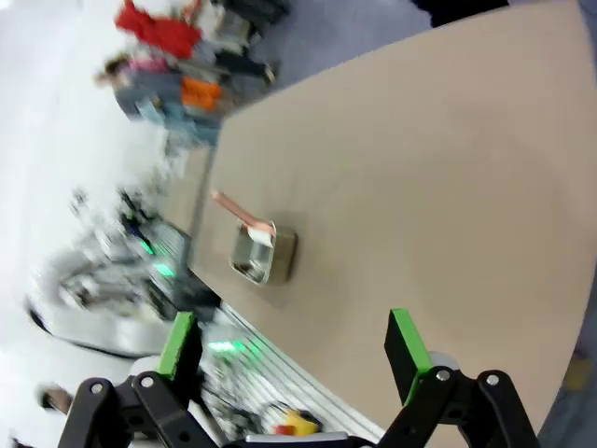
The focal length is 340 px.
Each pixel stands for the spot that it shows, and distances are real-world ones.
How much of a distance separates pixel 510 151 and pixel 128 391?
1.340 feet

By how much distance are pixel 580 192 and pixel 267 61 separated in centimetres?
388.0

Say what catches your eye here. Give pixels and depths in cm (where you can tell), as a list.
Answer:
- pan (264, 254)
- table (419, 187): 43.9 cm

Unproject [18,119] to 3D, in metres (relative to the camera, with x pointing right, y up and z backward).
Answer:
(-3.630, 1.436, -3.096)

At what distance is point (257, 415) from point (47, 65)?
4738 millimetres

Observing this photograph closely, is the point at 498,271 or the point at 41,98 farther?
the point at 41,98

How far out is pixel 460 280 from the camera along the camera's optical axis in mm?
366

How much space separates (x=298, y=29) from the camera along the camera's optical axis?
303.5 centimetres

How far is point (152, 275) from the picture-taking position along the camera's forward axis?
2.068m

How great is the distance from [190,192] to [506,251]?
6.899 feet

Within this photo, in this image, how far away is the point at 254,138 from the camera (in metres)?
0.940

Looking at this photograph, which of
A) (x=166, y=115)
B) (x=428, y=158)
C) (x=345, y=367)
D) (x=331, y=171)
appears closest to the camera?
(x=428, y=158)

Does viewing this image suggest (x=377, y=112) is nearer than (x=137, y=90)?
Yes

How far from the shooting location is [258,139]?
91.4 centimetres

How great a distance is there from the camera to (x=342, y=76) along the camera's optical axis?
631 millimetres

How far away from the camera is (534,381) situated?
264 mm

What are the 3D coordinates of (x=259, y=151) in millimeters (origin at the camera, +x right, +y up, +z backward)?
(-107, 212, -891)

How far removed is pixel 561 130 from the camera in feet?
0.901
